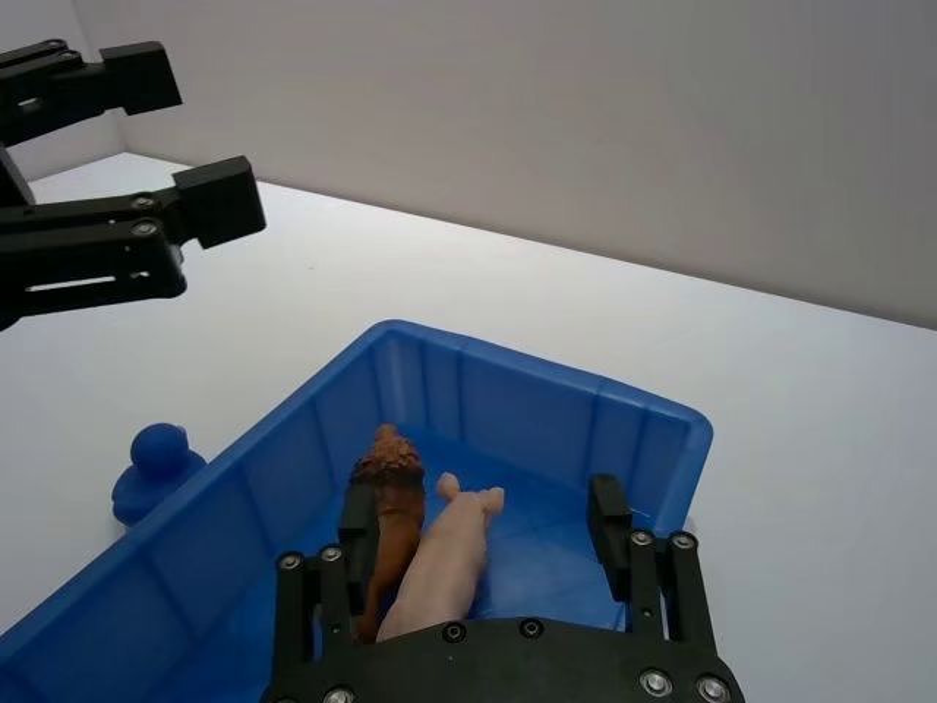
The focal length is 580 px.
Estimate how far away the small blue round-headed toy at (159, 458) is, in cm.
28.1
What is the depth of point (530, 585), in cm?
26.4
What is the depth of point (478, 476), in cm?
31.5
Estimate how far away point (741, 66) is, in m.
0.393
